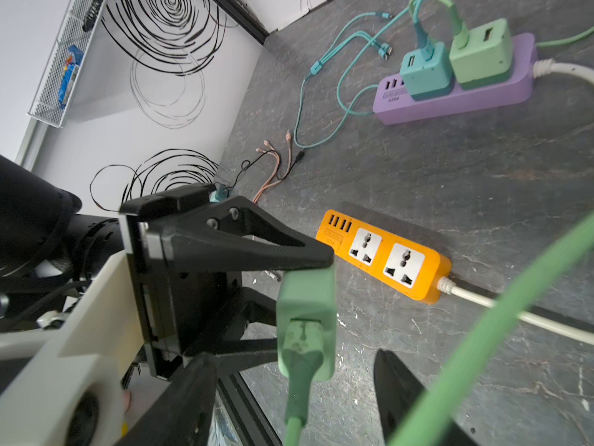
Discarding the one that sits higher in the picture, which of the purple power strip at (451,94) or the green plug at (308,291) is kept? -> the green plug
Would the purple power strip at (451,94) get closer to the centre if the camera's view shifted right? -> yes
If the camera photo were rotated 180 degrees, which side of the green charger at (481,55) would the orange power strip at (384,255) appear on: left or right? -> right
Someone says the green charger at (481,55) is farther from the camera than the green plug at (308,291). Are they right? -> yes
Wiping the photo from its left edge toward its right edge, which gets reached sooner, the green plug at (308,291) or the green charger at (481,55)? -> the green plug
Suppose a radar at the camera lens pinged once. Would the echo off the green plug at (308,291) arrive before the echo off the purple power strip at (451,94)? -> yes
